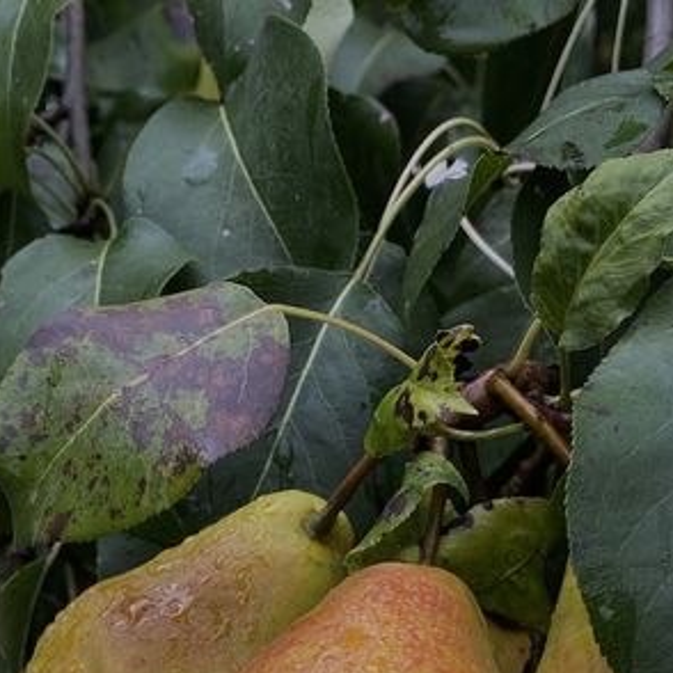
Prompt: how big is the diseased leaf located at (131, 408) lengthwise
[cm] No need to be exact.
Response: 7 centimeters.

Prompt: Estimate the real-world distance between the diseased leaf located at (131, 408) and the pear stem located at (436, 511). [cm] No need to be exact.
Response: 7 centimeters.

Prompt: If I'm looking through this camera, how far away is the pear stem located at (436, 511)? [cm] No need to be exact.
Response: 62 centimeters.

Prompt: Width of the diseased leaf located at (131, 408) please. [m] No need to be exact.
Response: 0.04 meters.

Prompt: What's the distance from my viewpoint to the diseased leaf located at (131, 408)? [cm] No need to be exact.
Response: 61 centimeters.

